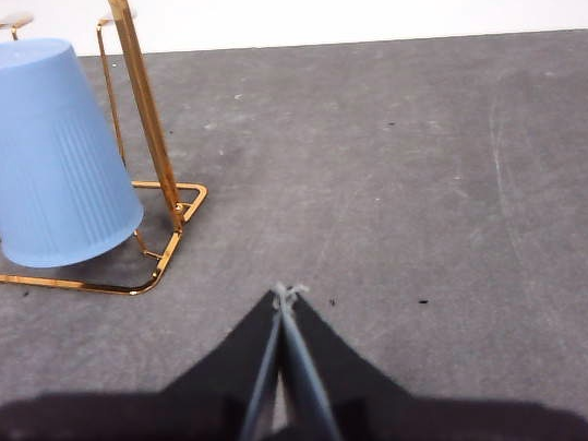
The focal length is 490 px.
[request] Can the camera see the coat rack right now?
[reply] Nope.
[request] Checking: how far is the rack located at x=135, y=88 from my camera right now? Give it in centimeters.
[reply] Close to 29.0 cm.
